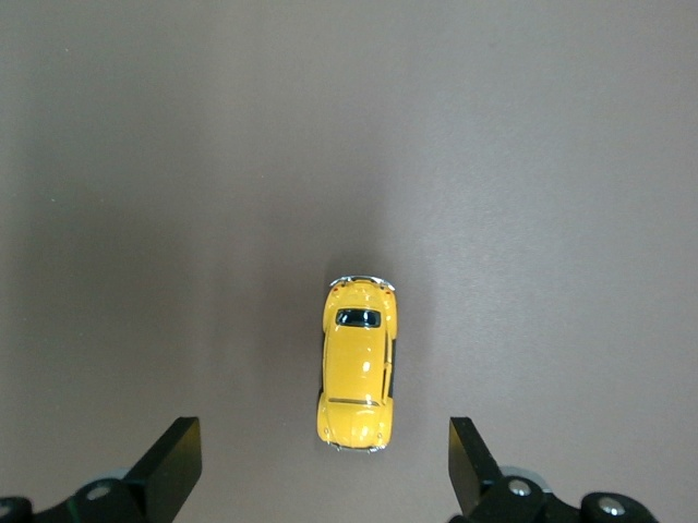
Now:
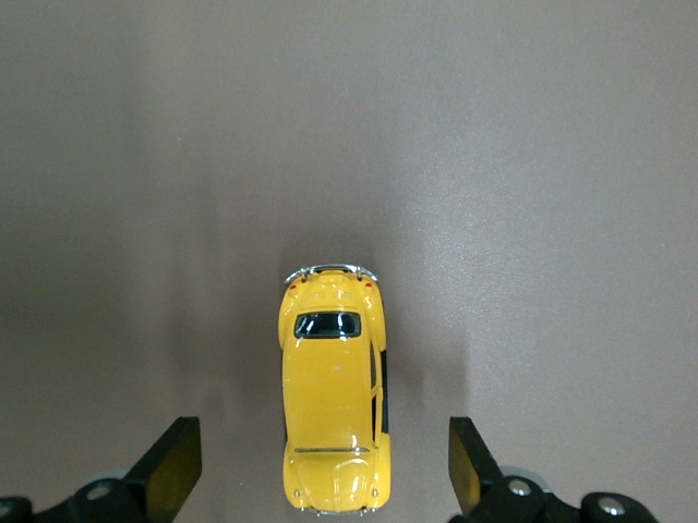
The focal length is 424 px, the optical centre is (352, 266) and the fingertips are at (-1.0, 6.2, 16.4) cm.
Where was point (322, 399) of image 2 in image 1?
[349, 368]
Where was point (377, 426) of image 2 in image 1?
[385, 390]
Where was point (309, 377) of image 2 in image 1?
[341, 353]
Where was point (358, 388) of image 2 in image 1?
[375, 364]
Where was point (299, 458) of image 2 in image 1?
[330, 405]
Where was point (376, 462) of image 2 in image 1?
[382, 415]
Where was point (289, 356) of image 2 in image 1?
[330, 338]
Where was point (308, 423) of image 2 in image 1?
[338, 384]
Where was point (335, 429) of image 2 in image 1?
[356, 389]
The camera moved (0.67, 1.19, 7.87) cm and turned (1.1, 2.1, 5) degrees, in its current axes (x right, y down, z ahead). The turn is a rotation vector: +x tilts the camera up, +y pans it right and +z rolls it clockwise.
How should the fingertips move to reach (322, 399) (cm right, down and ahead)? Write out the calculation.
Same point in image 1: (349, 368)
Lens distortion: small
Corrected for the turn = (349, 368) rotated by (-1.1, -2.1, -5) degrees = (343, 377)
Parallax in y = 377 − 399 = -22 px
Pixels from centre = 377 − 266 = 111 px
Depth = (focal length × move down − pixels from centre × move ahead) / parallax = (424 × 1.19 − 111 × 7.87) / (-22) = (504.56 − 873.57) / (-22) = -369.01 / (-22) = 16.8 cm
Right of the camera = (x − centre x) × depth / focal length = (322 − 352) × 16.8 / 424 = -1.2 cm
Down from the camera = (y − centre y) × depth / focal length = (399 − 266) × 16.8 / 424 = 5.3 cm
Offset = (right, down, depth) − fingertips = (-1.2, 5.3, 16.8) − (-1.0, 6.2, 16.4) = (-0.2, -0.9, 0.4) cm
Would closing now pinch that exact spot? yes
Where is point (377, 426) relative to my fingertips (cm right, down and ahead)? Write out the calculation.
Same point in image 1: (385, 390)
Lens distortion: small
Corrected for the turn = (385, 390) rotated by (-1.1, -2.1, -5) degrees = (381, 396)
Parallax in y = 396 − 426 = -30 px
Pixels from centre = 396 − 266 = 130 px
Depth = (focal length × move down − pixels from centre × move ahead) / parallax = (424 × 1.19 − 130 × 7.87) / (-30) = (504.56 − 1023.1) / (-30) = -518.54 / (-30) = 17.3 cm
Right of the camera = (x − centre x) × depth / focal length = (377 − 352) × 17.3 / 424 = 1.0 cm
Down from the camera = (y − centre y) × depth / focal length = (426 − 266) × 17.3 / 424 = 6.5 cm
Offset = (right, down, depth) − fingertips = (1.0, 6.5, 17.3) − (-1.0, 6.2, 16.4) = (2.0, 0.3, 0.9) cm
Would closing now pinch that exact spot? maybe
